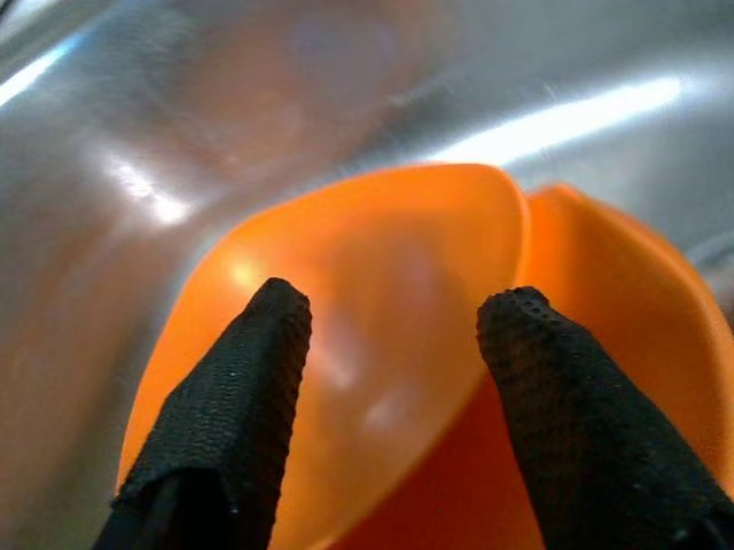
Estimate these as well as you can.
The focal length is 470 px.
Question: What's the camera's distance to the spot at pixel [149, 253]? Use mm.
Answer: 267 mm

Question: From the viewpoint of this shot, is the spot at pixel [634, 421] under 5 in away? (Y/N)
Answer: Y

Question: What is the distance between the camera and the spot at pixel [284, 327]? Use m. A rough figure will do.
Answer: 0.08 m

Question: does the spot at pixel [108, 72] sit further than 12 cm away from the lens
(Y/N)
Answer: Y

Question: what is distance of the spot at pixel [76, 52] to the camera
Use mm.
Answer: 221 mm

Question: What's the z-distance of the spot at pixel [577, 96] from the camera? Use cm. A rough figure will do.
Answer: 25 cm

